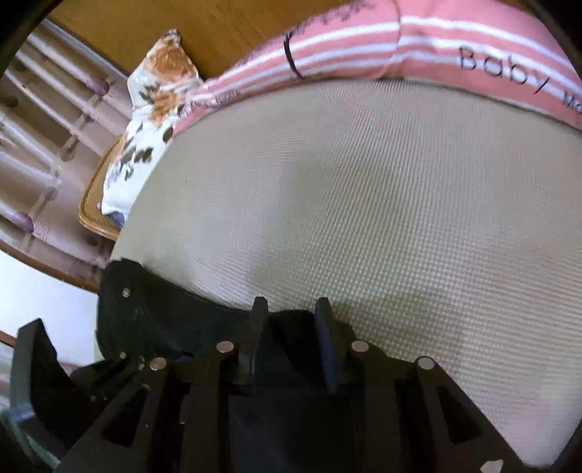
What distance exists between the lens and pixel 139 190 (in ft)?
1.56

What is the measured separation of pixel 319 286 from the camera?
144 mm

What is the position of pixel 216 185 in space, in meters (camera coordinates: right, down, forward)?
(-0.089, -0.075, 0.255)

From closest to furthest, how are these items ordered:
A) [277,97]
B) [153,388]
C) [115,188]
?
[153,388] < [277,97] < [115,188]

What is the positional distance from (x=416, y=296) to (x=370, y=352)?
0.05 meters

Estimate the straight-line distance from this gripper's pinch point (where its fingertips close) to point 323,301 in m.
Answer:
0.02

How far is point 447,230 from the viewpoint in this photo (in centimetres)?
11.2

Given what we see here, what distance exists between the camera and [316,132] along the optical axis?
198 millimetres

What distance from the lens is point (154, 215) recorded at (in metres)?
0.34

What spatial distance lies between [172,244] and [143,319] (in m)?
0.12

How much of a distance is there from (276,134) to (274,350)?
0.706ft

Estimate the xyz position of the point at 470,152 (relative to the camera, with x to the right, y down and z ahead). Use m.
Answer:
(0.133, -0.070, 0.115)

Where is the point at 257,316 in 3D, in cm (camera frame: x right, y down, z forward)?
(-1.6, 3.3, 10.5)

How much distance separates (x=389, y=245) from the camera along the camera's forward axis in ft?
0.42

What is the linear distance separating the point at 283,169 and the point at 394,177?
0.10 metres

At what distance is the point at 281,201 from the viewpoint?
189mm

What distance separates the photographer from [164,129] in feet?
1.64

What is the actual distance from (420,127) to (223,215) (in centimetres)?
20.5

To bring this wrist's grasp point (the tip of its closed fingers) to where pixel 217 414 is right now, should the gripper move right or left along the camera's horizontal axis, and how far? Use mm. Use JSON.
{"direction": "left", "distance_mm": 22}

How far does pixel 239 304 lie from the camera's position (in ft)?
0.57

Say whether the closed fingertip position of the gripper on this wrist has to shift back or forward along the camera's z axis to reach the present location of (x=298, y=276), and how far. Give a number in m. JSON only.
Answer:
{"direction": "forward", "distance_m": 0.026}

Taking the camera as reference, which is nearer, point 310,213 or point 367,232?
point 367,232

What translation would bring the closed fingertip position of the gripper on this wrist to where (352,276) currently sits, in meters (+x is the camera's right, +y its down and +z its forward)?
(0.038, -0.018, 0.006)

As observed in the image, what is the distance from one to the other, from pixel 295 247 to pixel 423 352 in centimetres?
11.2

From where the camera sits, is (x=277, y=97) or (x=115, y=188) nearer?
(x=277, y=97)

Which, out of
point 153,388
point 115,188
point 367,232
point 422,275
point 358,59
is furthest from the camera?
point 115,188

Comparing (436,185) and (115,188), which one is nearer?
(436,185)
